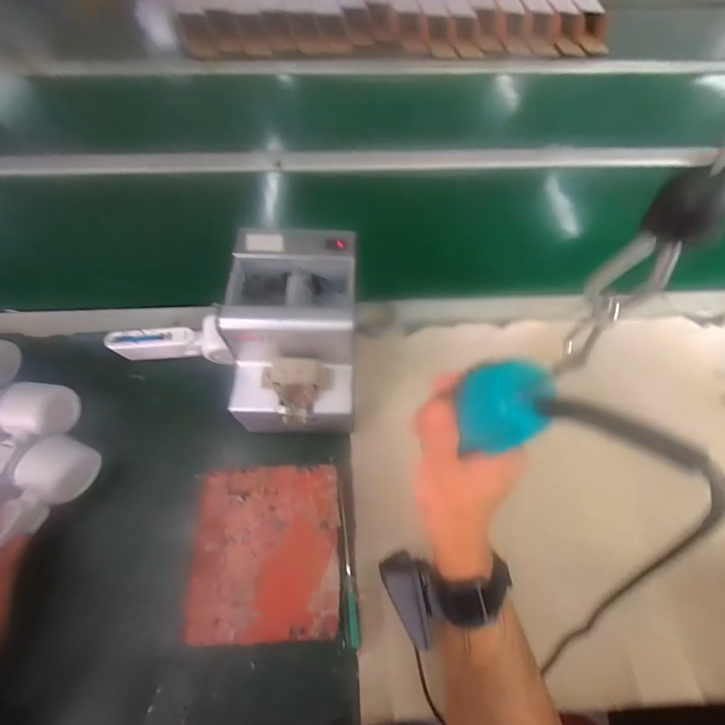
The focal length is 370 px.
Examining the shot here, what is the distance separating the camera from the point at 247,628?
31.0 centimetres

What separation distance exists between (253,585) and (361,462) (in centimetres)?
16.5

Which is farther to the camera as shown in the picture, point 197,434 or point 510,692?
point 197,434

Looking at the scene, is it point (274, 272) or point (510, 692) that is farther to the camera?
point (274, 272)

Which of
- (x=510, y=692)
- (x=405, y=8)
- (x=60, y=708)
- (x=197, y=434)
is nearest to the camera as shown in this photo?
(x=510, y=692)

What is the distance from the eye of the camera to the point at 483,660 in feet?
0.887

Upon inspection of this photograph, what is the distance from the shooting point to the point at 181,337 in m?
0.433

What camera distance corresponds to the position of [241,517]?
0.349m

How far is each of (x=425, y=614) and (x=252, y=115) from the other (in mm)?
1232

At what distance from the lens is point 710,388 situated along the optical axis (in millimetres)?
460

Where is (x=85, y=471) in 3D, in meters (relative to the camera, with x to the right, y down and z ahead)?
(-0.293, 0.115, 0.388)

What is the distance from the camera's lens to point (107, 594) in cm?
38.3

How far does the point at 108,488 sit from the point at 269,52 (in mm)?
971

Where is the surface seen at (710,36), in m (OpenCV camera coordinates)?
(0.925, -0.866, 0.976)

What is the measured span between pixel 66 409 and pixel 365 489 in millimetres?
335

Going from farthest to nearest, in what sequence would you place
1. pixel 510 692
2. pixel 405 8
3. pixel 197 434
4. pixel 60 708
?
pixel 405 8 > pixel 197 434 > pixel 60 708 > pixel 510 692

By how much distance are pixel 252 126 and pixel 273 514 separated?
1.110m

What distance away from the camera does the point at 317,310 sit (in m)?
0.406

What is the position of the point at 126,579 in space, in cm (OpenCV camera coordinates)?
(-25.6, 23.6, 39.9)

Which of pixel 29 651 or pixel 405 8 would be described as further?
pixel 405 8

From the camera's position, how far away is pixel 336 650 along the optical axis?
0.332m

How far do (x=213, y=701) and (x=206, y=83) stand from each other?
117.5 cm

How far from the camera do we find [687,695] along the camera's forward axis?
1.042 feet
